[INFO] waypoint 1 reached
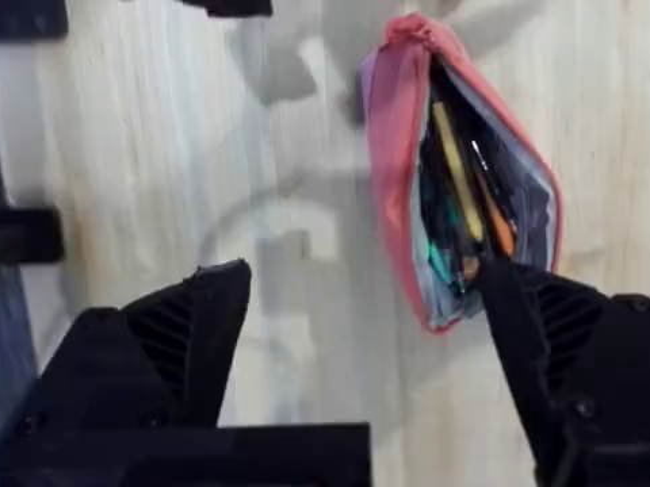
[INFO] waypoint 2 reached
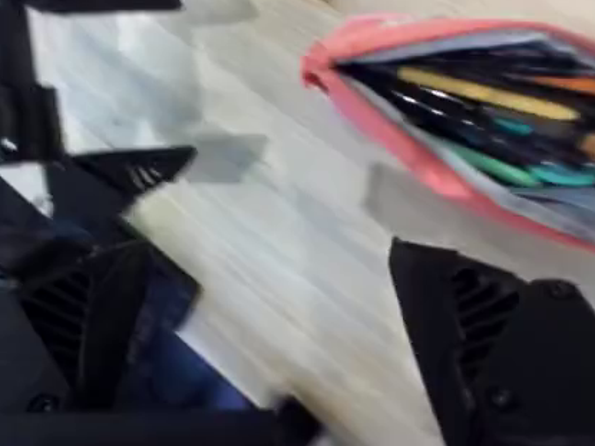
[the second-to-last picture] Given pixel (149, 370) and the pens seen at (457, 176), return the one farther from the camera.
The pens seen at (457, 176).
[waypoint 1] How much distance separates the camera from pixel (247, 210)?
Approximately 41.8 cm.
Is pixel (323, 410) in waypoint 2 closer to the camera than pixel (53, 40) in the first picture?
No.
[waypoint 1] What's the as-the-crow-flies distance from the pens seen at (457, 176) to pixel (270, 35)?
Approximately 18.3 cm.
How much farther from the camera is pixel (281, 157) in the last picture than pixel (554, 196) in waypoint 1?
16.0 cm.
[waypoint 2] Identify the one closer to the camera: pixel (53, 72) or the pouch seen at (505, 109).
The pouch seen at (505, 109).
